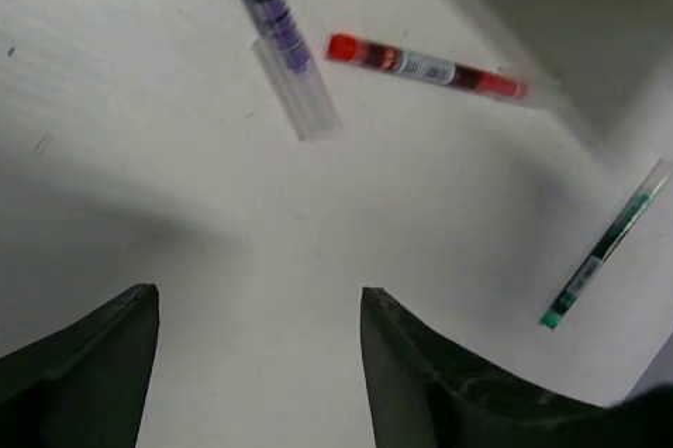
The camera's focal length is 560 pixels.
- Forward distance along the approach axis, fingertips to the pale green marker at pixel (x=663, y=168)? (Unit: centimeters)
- 19.7 cm
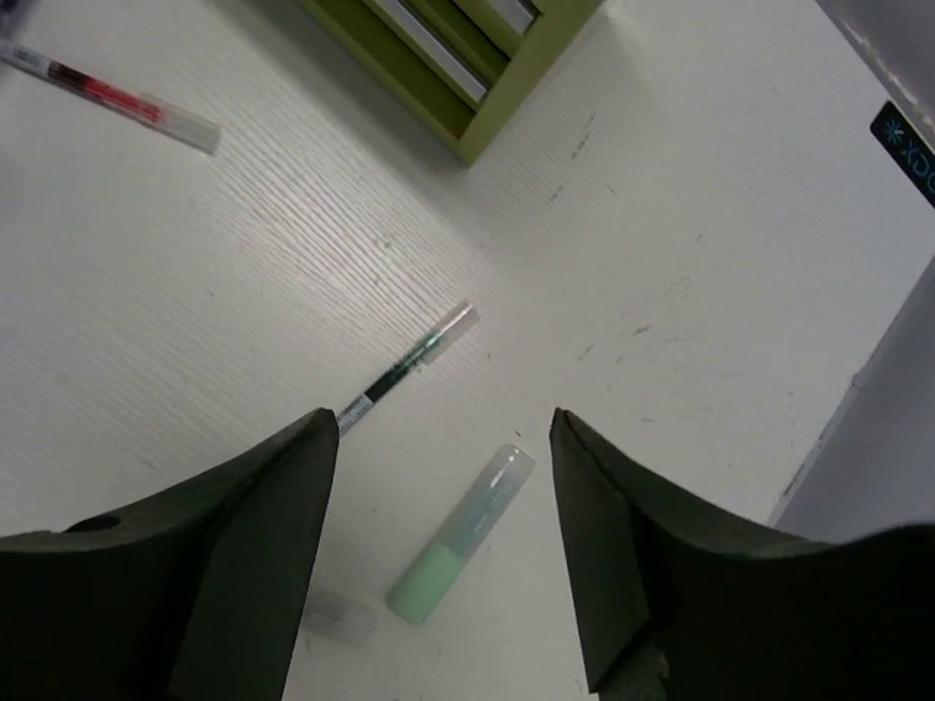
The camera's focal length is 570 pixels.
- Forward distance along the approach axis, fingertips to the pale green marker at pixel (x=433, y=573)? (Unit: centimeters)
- 3.1 cm
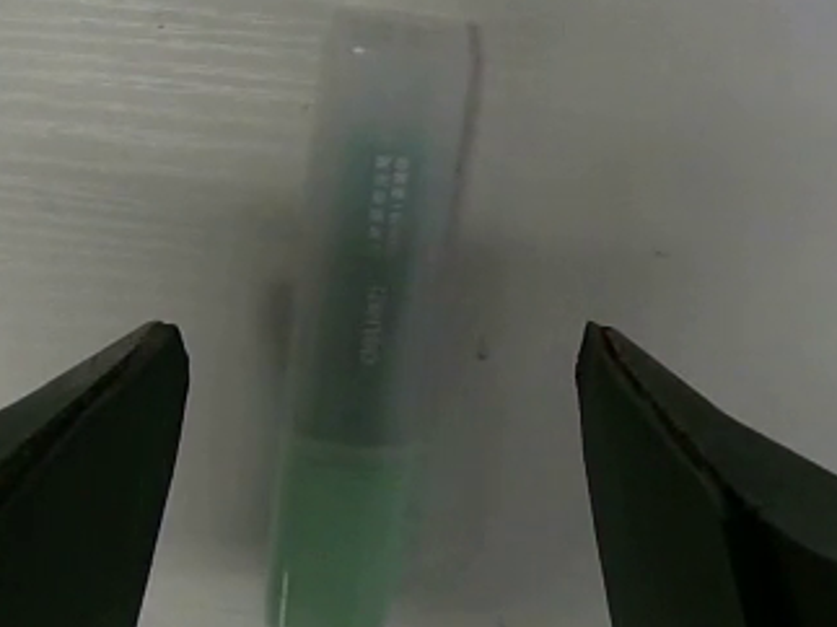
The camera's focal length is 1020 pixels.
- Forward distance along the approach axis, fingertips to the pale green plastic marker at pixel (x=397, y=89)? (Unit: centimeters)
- 4.3 cm
